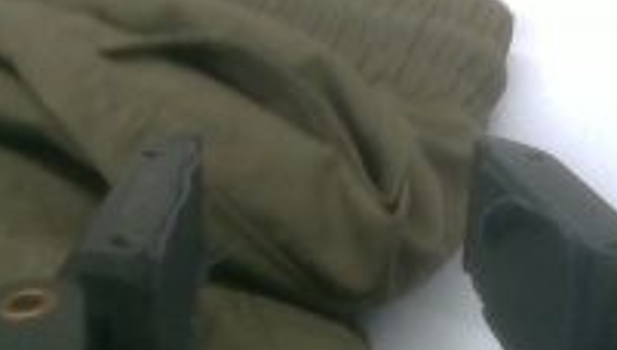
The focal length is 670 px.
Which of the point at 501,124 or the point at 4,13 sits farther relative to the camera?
the point at 501,124

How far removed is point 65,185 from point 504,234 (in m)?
0.12

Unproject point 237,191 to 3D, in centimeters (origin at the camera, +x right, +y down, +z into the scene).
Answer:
(-1.7, 0.4, 16.4)

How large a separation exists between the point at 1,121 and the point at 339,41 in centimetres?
9.6

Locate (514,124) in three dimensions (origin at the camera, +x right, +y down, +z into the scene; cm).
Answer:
(6.3, -1.6, 20.7)

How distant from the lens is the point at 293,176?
0.17 meters

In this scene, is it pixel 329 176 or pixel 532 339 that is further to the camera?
pixel 329 176

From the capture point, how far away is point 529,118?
20.8cm

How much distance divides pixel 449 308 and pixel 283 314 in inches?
1.95

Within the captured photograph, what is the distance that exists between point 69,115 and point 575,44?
0.16 meters

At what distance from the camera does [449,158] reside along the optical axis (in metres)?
0.19

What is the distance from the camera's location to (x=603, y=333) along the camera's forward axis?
0.244ft

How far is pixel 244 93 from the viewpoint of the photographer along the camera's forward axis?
174 millimetres

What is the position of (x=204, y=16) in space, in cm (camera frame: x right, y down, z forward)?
(-2.8, -4.2, 17.4)

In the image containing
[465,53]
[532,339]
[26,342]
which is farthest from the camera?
[465,53]

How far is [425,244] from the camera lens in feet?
0.59

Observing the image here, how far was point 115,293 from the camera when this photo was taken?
71 millimetres

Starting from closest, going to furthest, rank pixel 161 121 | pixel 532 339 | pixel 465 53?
pixel 532 339, pixel 161 121, pixel 465 53

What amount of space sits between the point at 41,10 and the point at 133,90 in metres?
0.04

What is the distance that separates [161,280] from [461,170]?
0.420 feet

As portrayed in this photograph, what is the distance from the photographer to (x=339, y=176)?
6.58 inches

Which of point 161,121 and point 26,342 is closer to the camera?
point 26,342

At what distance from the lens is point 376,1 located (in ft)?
0.65
